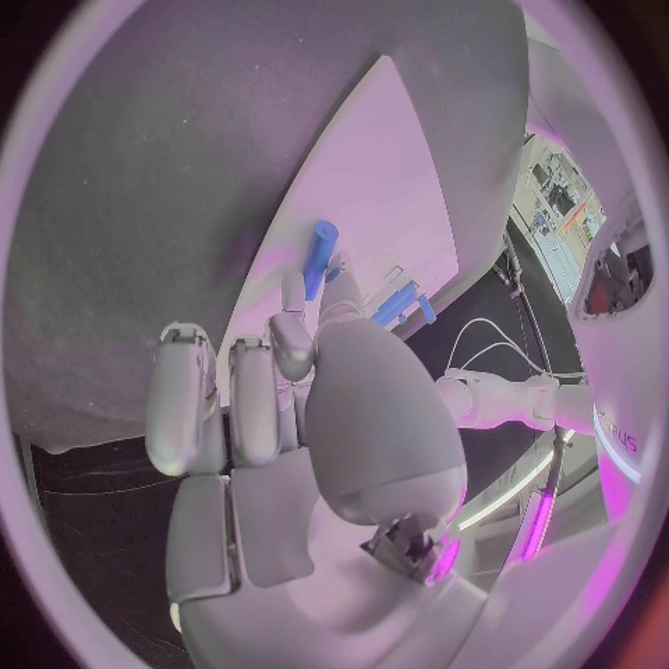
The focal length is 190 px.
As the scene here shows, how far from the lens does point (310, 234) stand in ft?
0.358

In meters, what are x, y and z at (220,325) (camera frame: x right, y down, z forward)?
(-0.085, -0.006, 0.136)

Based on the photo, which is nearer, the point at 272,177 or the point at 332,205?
the point at 272,177

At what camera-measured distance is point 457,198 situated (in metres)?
0.143

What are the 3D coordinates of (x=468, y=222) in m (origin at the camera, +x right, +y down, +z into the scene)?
(0.185, -0.118, 0.190)

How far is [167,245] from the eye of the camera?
6.8 centimetres

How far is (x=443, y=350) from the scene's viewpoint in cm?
71.4

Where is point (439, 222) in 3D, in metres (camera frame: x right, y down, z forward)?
(0.115, -0.092, 0.161)

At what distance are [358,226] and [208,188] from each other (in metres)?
0.094

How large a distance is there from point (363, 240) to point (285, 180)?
0.074m

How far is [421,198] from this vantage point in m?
0.125

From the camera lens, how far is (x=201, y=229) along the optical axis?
74 millimetres

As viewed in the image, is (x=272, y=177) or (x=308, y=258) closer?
(x=272, y=177)

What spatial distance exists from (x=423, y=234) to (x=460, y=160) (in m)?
0.069

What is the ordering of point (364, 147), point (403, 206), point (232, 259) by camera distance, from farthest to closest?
point (403, 206), point (232, 259), point (364, 147)

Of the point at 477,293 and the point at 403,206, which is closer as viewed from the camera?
the point at 403,206

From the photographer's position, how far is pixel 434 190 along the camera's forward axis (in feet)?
0.400

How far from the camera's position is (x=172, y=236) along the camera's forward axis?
0.066 meters

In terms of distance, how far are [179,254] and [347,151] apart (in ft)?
0.309

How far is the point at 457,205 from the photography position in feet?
0.499

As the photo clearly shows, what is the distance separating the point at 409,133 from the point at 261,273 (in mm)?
113

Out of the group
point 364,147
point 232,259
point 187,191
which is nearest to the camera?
point 187,191

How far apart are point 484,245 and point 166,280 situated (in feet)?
1.602
